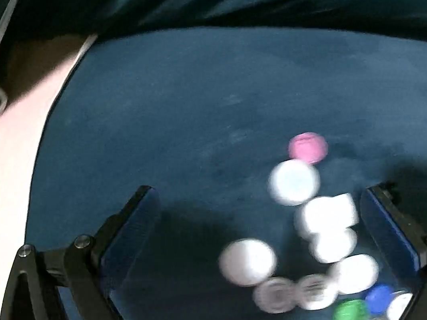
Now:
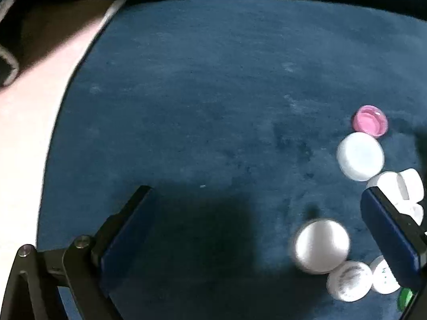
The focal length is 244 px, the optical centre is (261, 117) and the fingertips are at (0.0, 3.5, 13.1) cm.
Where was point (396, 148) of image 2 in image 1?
[335, 173]
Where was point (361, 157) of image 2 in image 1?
[291, 183]
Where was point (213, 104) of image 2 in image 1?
[161, 136]
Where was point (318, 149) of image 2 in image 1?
[250, 176]
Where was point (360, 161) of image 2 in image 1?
[290, 188]
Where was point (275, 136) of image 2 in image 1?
[212, 164]
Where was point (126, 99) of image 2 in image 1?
[92, 132]
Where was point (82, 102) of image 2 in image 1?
[58, 135]
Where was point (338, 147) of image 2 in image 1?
[269, 174]
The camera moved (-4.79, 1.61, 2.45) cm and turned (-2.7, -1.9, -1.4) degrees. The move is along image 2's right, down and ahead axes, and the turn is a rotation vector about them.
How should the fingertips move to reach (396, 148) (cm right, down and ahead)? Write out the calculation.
In image 1: (335, 173)
Lens distortion: too large to triangulate
Depth ≈ 20.2 cm
Right of the camera ≈ 12.6 cm
Down from the camera ≈ 2.9 cm
Offset = (right, down, depth) - fingertips = (12.6, 2.9, 20.2) - (0.0, 3.5, 13.1) = (12.6, -0.6, 7.1) cm
Is that point where the fingertips would close? no
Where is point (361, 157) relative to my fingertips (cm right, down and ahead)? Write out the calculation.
In image 1: (291, 183)
Lens distortion: too large to triangulate
Depth ≈ 18.1 cm
Right of the camera ≈ 7.9 cm
Down from the camera ≈ 3.2 cm
Offset = (right, down, depth) - fingertips = (7.9, 3.2, 18.1) - (0.0, 3.5, 13.1) = (7.9, -0.3, 5.0) cm
Is that point where the fingertips would close? no
